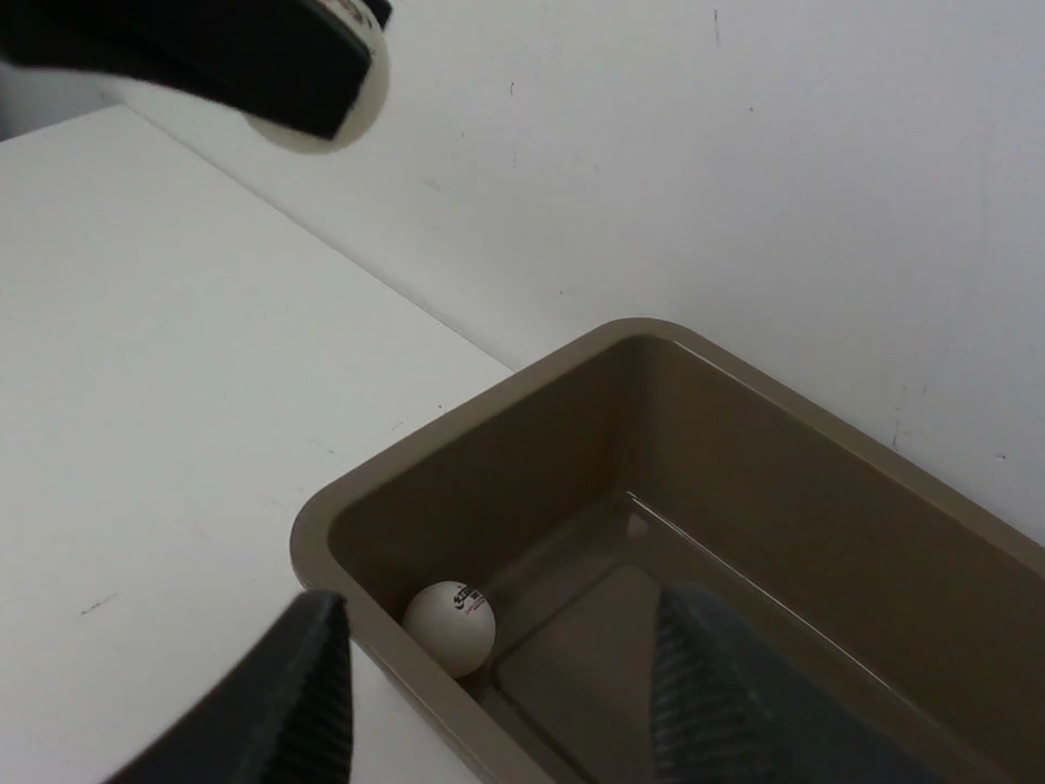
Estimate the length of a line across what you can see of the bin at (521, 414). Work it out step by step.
Real size ≈ 29.1 cm
Edge pixels: (292, 553), (1044, 550)
Apparent size = √((1044 − 292)² + (553 − 550)²) = 752 px
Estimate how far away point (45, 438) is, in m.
0.526
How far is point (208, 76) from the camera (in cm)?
20.2
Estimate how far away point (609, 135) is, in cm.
47.2
